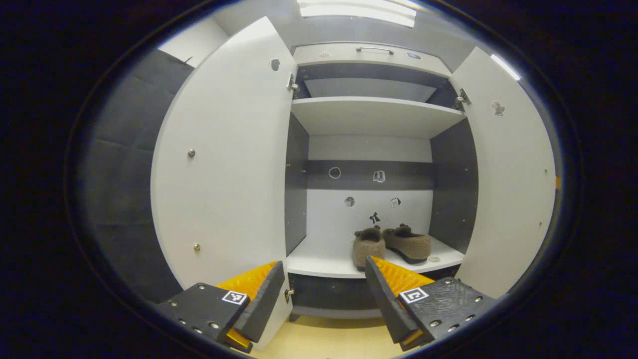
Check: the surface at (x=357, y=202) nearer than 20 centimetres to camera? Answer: No.
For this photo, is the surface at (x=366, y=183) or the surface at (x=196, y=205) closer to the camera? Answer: The nearer one is the surface at (x=196, y=205).
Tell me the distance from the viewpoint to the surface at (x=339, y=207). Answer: Around 56.0 centimetres.
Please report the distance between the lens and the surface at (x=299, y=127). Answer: Depth: 48.4 centimetres.
